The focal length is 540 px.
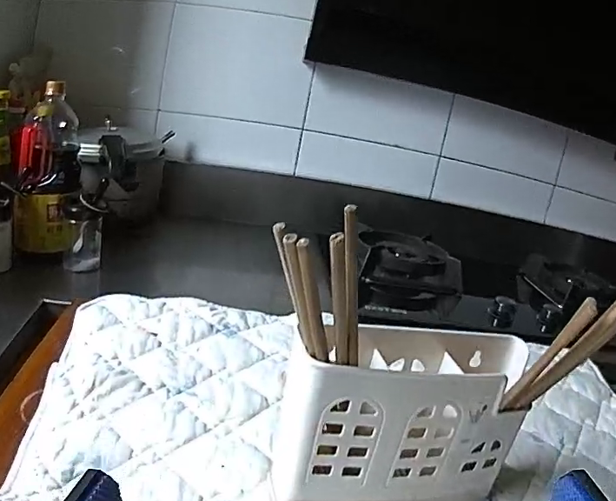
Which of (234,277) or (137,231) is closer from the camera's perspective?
(234,277)

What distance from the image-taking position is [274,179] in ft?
4.021

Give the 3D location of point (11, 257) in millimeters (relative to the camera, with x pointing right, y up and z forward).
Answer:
(-484, 3, 783)

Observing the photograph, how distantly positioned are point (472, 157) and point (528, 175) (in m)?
0.166

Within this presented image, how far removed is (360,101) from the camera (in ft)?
3.972

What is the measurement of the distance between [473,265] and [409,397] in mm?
978

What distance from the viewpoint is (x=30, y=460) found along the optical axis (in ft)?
1.267

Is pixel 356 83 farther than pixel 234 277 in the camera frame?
Yes

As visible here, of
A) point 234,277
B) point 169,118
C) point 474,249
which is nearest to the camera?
point 234,277

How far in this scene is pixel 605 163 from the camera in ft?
4.260

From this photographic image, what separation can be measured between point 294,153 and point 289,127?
6.3 centimetres

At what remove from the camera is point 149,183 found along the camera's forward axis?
104.5 centimetres

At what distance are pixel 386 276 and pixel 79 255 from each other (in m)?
0.553

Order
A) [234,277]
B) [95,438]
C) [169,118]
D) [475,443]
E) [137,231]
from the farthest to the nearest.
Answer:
[169,118] → [137,231] → [234,277] → [95,438] → [475,443]

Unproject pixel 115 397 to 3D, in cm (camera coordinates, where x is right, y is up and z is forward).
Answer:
(-19.2, -14.0, 49.2)

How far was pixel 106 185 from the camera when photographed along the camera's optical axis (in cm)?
81.2

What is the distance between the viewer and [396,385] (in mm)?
348

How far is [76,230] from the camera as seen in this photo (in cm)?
82.5

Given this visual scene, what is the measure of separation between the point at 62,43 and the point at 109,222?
476 mm

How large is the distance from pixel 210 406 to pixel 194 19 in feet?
3.035

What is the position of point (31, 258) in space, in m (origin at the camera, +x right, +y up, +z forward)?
(-0.475, -0.001, 0.838)

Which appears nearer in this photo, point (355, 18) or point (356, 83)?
point (355, 18)

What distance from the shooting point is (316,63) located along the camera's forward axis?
1.174 m
